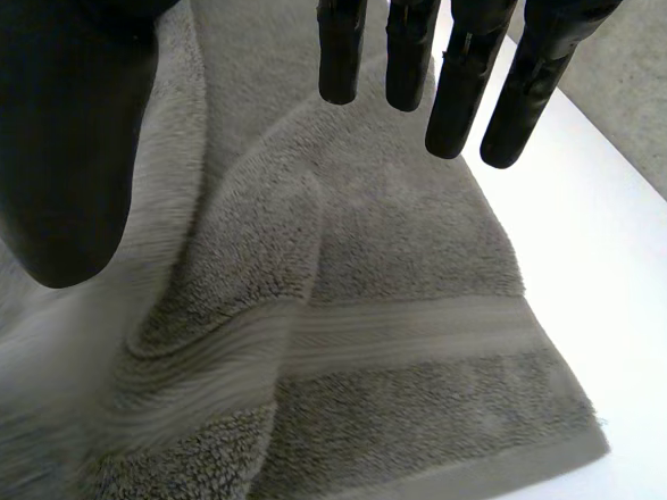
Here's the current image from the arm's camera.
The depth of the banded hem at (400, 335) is 24.0 centimeters.
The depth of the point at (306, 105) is 32.0 centimeters.
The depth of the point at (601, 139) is 57.3 centimeters.
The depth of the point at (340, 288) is 24.1 centimeters.
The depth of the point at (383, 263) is 26.3 centimeters.
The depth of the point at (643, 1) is 52.7 centimeters.
